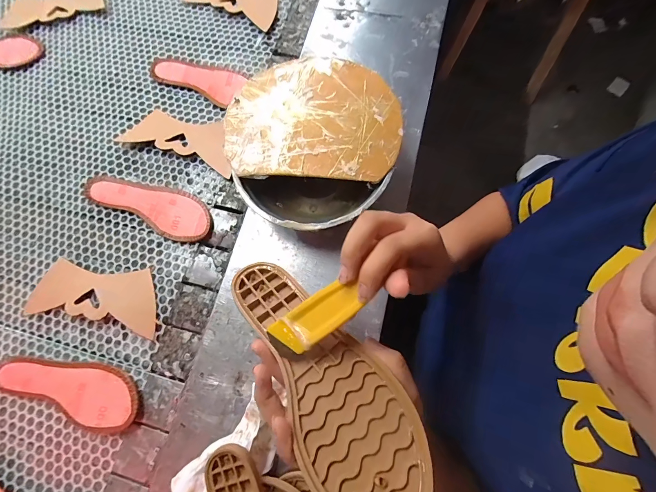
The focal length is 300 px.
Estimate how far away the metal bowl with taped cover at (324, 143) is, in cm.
43.5
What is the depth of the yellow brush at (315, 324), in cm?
23.3
